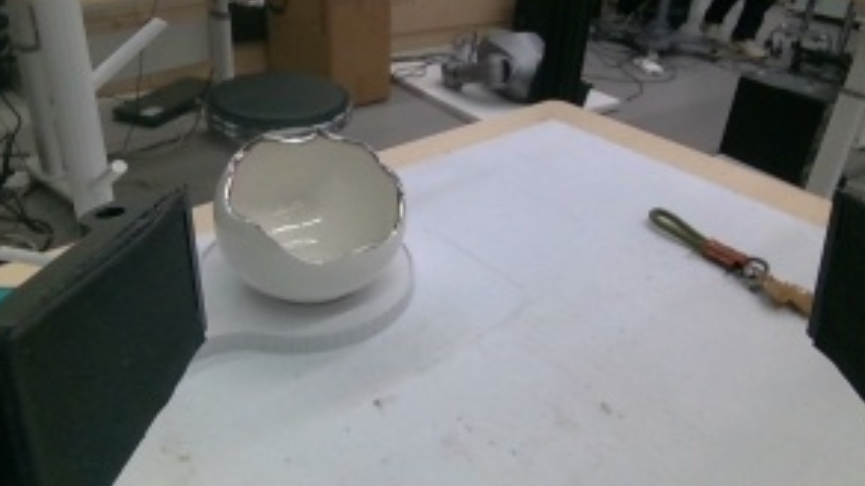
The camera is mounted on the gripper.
To get the bowl @ <309, 194> onto the keychain @ <747, 268>, is the required image direction down or up?
Answer:
down
From what you can see, is the bowl @ <309, 194> too wide to fit between fingers opened to 0.07 m? Yes or no?
Answer:
yes
Moving the keychain @ <747, 268> horizontally to reach the bowl @ <309, 194>: right or left?
Answer:
left
